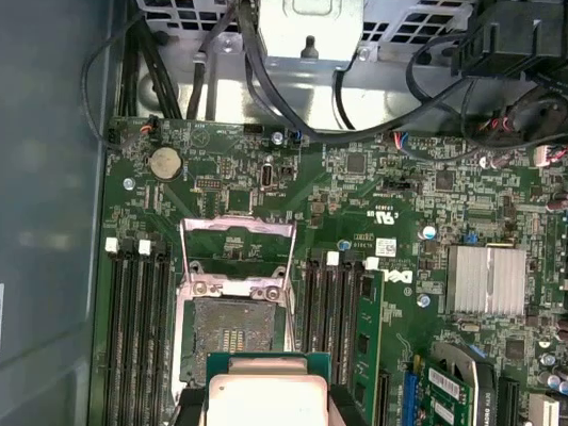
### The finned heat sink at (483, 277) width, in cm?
4.6

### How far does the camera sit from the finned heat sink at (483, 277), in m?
0.260

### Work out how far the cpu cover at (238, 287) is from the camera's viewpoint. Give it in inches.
10.5

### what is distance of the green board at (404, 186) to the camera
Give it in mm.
266

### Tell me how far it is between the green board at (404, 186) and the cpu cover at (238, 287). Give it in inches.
4.8

